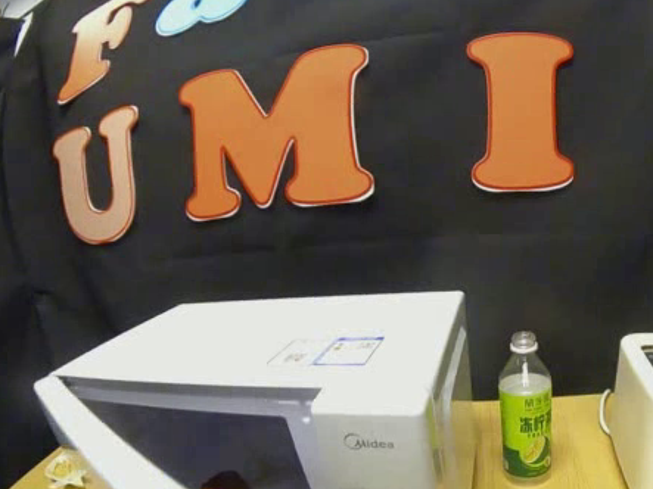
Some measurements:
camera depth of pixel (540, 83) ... 24.4 inches
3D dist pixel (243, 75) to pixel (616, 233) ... 26.8 inches
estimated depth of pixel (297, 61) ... 29.0 inches
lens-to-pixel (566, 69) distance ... 23.7 inches
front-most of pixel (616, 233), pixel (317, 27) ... Pixel (616, 233)
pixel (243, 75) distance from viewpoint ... 30.3 inches
